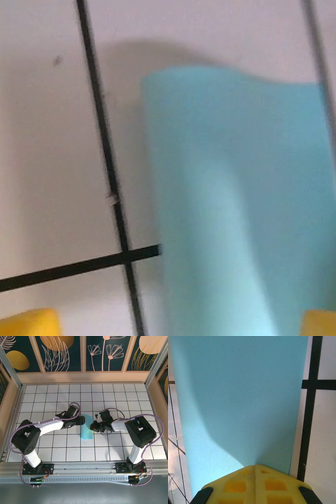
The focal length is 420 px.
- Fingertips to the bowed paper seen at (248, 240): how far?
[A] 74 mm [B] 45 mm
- [A] 74 mm
